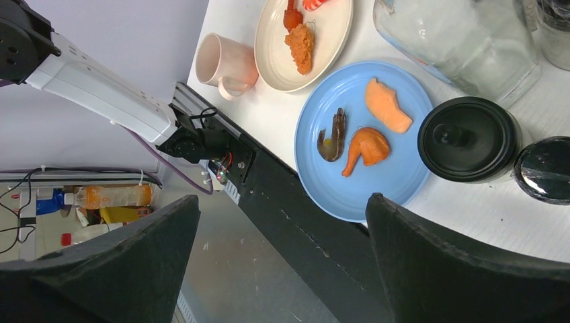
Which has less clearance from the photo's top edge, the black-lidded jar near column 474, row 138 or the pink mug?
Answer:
the pink mug
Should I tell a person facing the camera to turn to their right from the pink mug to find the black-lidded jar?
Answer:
no
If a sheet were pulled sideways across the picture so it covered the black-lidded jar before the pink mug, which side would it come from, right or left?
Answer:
right
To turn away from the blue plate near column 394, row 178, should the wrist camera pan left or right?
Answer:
left
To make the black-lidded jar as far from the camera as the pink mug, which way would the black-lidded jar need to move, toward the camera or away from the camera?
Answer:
away from the camera
